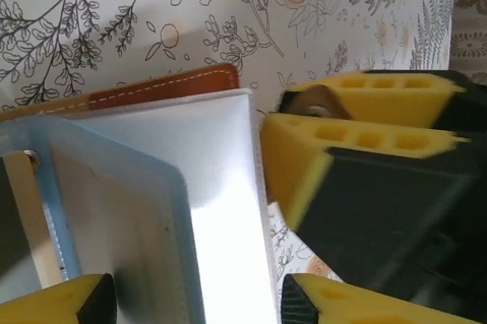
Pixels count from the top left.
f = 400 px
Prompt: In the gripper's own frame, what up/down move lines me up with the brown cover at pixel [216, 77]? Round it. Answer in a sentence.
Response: It's 1 inch up.

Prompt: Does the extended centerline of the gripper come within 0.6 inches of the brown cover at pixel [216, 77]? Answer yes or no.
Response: No

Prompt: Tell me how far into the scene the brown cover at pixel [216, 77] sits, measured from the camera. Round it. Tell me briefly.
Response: Looks like 7 inches.

